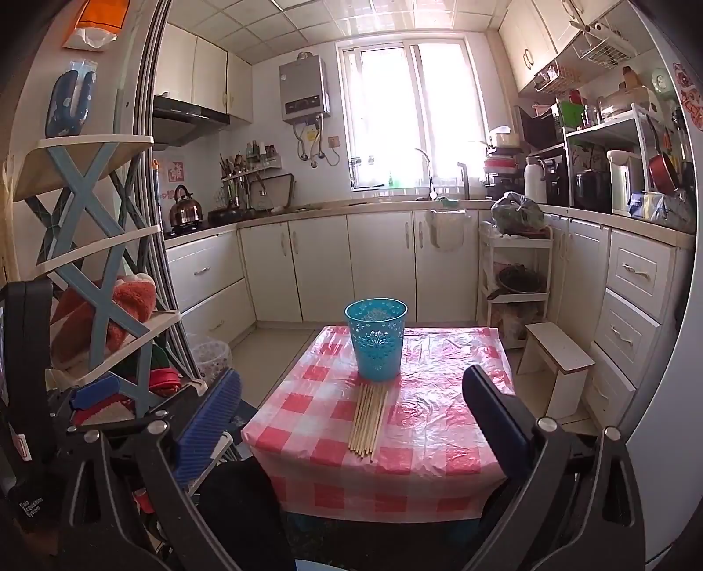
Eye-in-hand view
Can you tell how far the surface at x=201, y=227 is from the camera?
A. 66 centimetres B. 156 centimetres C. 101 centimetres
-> B
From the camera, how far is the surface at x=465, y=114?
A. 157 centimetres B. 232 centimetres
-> A
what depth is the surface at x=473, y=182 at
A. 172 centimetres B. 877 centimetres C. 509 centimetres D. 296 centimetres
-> A
